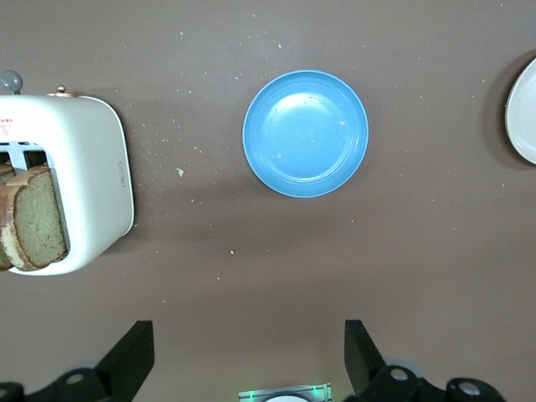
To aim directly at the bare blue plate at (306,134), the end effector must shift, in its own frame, up.
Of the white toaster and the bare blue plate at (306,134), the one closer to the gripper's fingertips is the white toaster.
